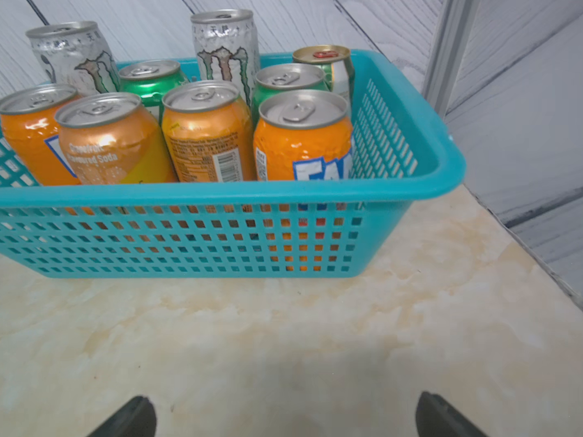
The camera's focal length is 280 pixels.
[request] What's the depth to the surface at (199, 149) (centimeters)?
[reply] Its depth is about 19.2 centimeters.
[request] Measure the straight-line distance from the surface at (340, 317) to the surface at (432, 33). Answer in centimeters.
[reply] Estimated: 37.4 centimeters.
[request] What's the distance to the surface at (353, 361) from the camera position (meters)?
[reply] It's about 0.171 meters away.
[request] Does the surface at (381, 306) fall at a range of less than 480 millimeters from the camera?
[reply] Yep.
